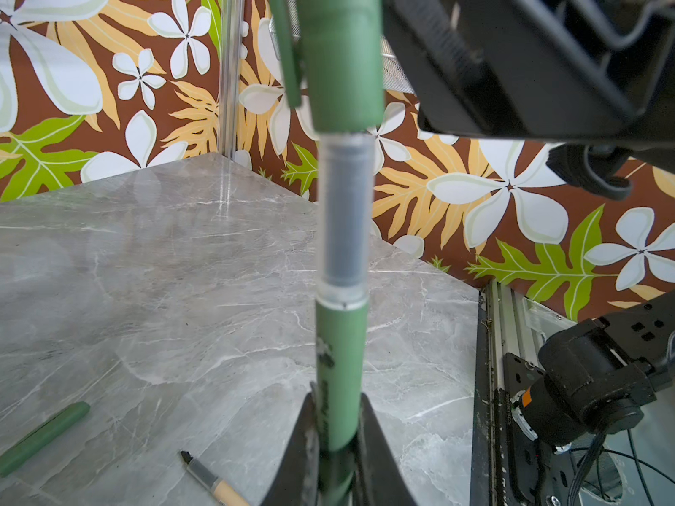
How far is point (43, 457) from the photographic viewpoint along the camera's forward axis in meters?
0.225

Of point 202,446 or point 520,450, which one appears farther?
point 520,450

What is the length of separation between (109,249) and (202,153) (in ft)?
1.291

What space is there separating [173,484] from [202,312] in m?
0.173

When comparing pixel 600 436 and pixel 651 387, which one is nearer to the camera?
pixel 651 387

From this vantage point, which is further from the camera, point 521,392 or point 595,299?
point 595,299

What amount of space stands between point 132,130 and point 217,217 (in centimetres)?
23.4

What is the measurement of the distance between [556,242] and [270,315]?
0.537 meters

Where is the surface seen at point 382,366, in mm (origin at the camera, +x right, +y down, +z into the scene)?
(60, 141, 381)

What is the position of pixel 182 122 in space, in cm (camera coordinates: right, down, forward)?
(-34.6, -27.4, 62.6)

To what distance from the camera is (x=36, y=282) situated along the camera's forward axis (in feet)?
1.087

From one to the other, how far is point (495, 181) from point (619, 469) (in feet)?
1.393

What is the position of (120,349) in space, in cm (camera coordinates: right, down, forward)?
(-23.3, 9.6, 30.2)

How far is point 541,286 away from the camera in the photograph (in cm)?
58.7

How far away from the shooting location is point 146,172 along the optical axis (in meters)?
0.573

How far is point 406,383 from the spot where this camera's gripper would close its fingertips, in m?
0.311

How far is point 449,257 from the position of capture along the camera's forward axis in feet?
2.117

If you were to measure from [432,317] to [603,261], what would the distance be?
1.111 feet

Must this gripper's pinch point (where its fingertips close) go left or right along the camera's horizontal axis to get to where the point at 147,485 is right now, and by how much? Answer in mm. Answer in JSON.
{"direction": "left", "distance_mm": 154}

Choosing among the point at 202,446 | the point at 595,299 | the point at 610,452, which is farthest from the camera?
the point at 595,299

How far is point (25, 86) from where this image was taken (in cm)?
38.3

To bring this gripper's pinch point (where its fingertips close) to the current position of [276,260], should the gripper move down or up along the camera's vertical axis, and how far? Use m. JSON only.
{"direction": "up", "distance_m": 0.038}

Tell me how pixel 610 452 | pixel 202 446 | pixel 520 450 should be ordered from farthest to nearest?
pixel 610 452 → pixel 520 450 → pixel 202 446

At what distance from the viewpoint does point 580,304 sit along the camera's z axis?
22.38 inches

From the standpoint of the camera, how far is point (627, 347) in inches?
11.15

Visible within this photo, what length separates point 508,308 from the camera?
562 millimetres

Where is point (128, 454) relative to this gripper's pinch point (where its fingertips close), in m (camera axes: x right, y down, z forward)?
(-0.177, 0.111, 0.146)
